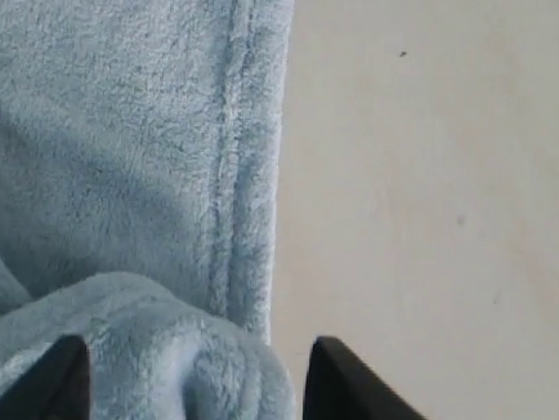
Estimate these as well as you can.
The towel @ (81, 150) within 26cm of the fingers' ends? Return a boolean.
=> True
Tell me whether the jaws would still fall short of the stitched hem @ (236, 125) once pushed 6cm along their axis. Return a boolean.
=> True
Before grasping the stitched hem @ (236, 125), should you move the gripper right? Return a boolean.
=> True
